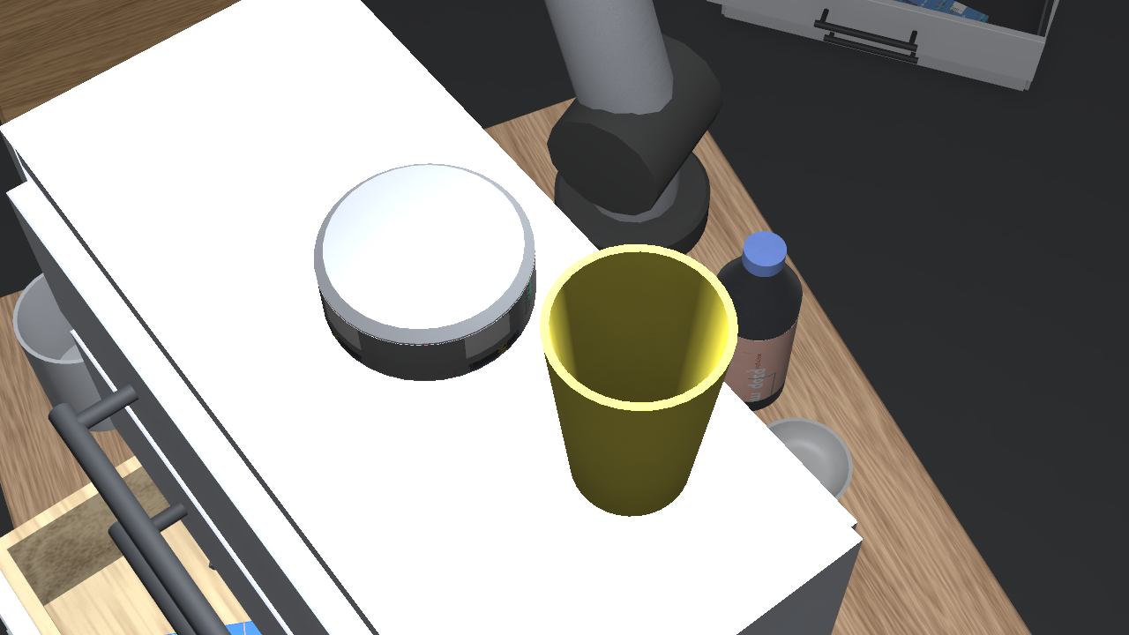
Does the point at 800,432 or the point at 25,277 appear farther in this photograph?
the point at 25,277

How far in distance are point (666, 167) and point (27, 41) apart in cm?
117.9

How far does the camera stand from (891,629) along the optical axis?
1193 millimetres

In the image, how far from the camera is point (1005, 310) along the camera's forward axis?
2.453m

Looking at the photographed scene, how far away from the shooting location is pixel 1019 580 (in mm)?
2220

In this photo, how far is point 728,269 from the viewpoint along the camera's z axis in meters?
1.200

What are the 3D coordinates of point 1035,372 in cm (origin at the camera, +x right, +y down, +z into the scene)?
(67.1, 7.8, 239.6)

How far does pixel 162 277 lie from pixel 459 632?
0.646 feet

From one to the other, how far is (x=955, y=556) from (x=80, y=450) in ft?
2.378

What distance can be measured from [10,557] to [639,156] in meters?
0.551

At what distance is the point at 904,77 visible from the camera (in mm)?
2699

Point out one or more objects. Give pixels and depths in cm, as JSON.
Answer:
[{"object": "cup", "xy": [636, 354], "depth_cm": 61.1}]

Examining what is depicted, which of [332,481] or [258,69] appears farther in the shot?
[258,69]

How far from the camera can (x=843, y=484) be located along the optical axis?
48.75 inches

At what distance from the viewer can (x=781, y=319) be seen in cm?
119.2

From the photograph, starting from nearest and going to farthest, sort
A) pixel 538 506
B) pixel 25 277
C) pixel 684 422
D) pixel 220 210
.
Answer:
pixel 684 422 → pixel 538 506 → pixel 220 210 → pixel 25 277

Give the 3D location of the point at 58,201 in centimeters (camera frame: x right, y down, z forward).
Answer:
(-21.0, -4.8, 69.8)

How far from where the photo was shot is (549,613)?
597 millimetres
